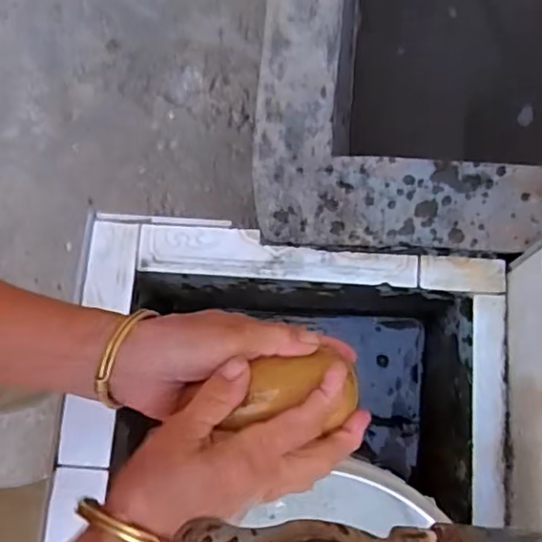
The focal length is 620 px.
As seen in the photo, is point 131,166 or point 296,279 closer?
point 296,279

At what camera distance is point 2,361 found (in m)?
0.339

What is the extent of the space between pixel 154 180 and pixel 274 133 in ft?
2.300

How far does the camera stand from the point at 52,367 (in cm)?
34.8

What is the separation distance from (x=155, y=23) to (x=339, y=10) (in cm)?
78.9

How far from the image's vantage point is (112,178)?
1268mm

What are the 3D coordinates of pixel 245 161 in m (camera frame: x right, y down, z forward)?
(-0.048, -0.214, 1.228)

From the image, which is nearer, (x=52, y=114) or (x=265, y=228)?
(x=265, y=228)

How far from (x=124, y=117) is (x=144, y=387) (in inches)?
38.23

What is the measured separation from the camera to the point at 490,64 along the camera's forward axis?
85.3 centimetres

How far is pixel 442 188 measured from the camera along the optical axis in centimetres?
58.5

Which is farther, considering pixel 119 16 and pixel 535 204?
pixel 119 16

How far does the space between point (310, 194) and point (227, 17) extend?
831 mm

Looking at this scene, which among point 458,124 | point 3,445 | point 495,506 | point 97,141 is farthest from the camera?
point 97,141

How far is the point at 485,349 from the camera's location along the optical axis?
0.581 meters

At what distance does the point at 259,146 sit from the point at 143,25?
833 mm

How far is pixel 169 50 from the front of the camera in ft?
4.050

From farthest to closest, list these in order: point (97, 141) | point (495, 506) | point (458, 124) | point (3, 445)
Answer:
1. point (97, 141)
2. point (3, 445)
3. point (458, 124)
4. point (495, 506)

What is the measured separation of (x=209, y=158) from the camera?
1.242 meters

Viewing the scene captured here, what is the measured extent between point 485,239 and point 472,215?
0.026 meters

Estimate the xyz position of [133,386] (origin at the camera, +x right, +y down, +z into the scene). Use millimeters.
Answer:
(-78, 66, 364)

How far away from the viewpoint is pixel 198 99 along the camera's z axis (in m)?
1.245

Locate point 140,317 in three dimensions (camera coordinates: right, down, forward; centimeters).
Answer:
(-7.5, 2.7, 36.9)
